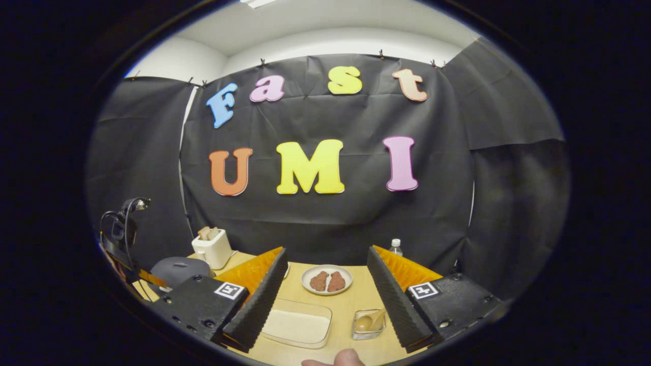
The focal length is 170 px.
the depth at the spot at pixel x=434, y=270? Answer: 700mm
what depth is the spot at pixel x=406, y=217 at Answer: 748mm
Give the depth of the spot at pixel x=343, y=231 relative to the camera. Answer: 793mm
